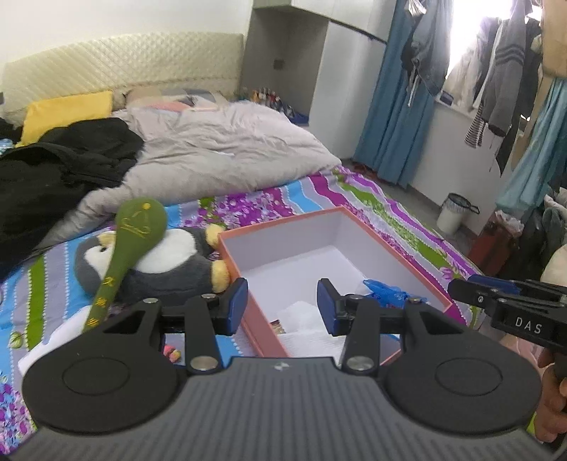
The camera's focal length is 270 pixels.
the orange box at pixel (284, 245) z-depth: 58.5 centimetres.
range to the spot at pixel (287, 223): 55.4 centimetres.
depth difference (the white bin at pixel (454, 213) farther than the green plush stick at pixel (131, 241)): 140.9 centimetres.
